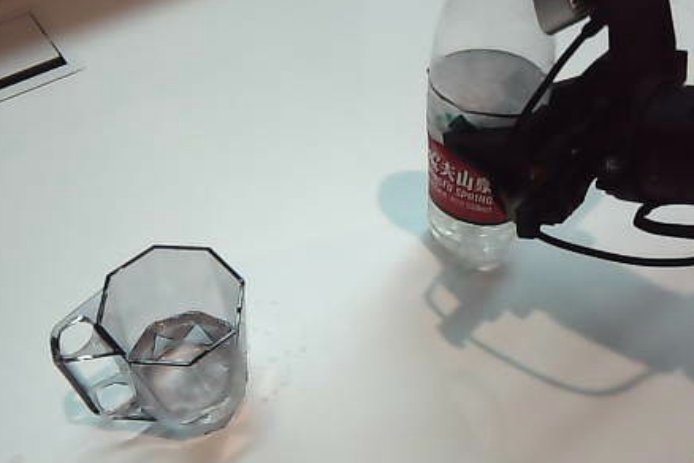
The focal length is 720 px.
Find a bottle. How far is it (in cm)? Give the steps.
Pixel: (493, 54)
Edge pixels: (429, 77), (528, 99)
Size in pixels = √((528 - 429)² + (99 - 77)²) = 101 px
Actual size ≈ 5.8 cm
Distance from the camera = focal length · actual size / size in pixels = 720 · 5.8 / 101 = 41.3 cm
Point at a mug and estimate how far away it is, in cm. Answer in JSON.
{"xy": [189, 382], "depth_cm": 39.0}
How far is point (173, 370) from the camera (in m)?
0.372
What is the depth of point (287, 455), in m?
0.443
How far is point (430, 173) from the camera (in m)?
0.476
